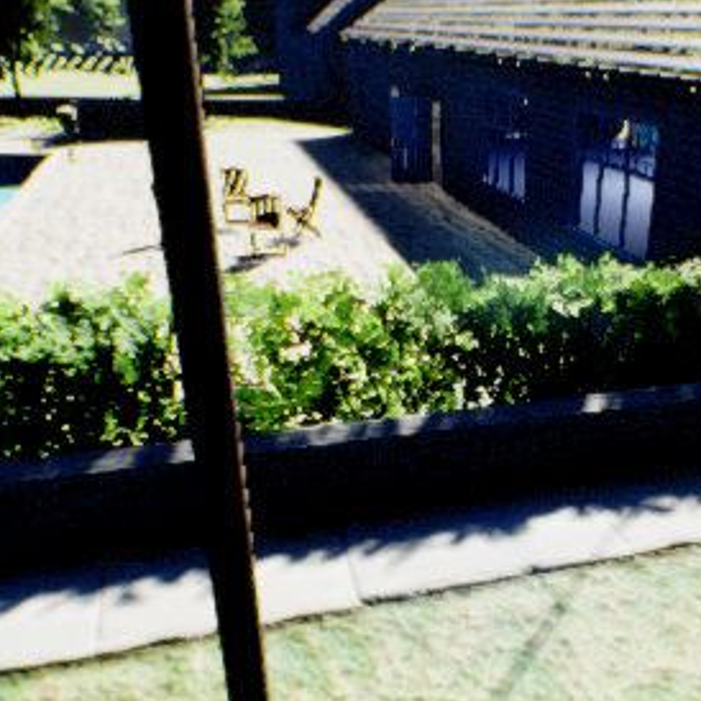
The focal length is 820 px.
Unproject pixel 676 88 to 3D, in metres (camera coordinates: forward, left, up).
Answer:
(10.14, -4.19, 3.32)

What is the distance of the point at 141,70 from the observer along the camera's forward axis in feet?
10.9

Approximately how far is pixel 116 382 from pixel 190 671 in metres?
2.62

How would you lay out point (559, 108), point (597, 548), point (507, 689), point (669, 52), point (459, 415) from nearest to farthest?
point (507, 689)
point (597, 548)
point (459, 415)
point (669, 52)
point (559, 108)

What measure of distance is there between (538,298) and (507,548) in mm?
2360

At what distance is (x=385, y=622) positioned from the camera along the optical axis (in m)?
5.71

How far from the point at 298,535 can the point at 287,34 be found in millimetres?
49131

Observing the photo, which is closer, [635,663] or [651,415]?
[635,663]

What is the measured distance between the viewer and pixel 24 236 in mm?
17449

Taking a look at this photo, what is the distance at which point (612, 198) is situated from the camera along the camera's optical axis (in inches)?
836

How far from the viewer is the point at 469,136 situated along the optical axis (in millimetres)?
19328

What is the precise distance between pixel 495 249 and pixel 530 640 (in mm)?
11631

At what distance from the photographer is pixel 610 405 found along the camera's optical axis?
732cm

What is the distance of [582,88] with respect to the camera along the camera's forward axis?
13.3 m

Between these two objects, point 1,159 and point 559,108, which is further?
point 1,159

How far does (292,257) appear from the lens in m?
15.8

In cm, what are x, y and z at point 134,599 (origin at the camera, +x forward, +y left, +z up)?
(622, 150, -184)

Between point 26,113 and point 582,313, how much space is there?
110 feet

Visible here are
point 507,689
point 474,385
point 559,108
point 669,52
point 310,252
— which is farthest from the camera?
point 310,252

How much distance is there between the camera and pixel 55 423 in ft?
23.6

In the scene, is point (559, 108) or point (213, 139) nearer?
point (559, 108)

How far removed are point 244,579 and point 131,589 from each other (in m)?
2.57

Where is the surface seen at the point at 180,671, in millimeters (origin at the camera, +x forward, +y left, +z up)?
(5449, 1050, -2101)
